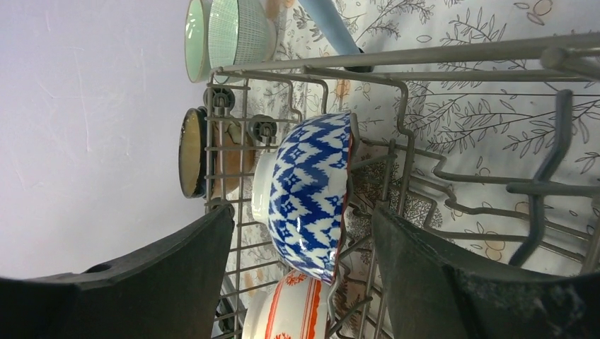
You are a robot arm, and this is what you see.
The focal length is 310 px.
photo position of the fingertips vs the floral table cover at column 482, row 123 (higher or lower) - Lower.
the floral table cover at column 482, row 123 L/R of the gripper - Right.
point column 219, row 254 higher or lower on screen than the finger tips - Lower.
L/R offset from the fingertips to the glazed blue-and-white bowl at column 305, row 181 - Right by 0.2cm.
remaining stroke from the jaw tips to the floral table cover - 4.7cm.
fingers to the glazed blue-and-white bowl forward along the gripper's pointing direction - 1.8cm.
